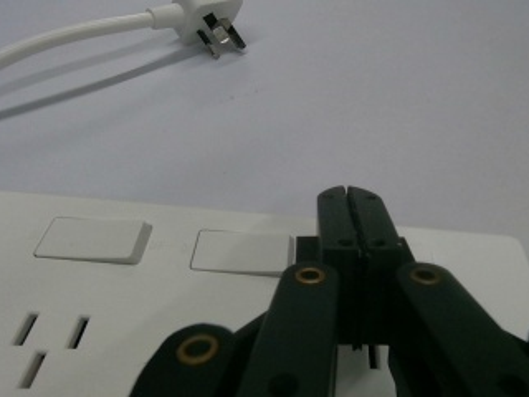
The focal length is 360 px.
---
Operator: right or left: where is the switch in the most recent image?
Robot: left
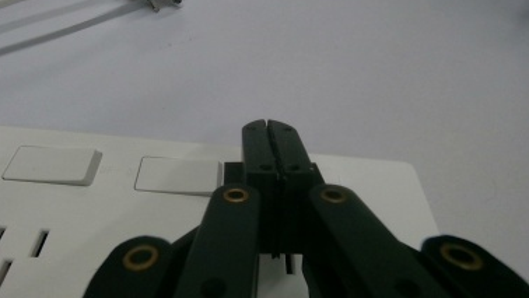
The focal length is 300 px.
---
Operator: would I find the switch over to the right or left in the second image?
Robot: left
